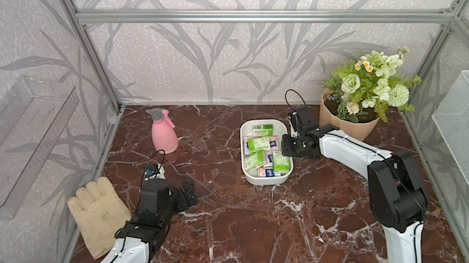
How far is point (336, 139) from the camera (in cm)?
70.3
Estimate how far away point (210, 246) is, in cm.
86.7
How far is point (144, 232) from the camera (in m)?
0.622
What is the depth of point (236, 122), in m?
1.173
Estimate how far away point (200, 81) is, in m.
1.189
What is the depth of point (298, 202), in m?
0.953
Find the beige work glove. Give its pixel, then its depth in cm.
(97, 210), 93.3 cm
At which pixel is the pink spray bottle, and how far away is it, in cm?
(163, 132), 100.7 cm
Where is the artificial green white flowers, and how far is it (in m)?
(359, 85), 0.898 m
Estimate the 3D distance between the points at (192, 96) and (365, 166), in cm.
82.0
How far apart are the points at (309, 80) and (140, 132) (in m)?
0.680
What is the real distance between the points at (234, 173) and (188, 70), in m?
0.436
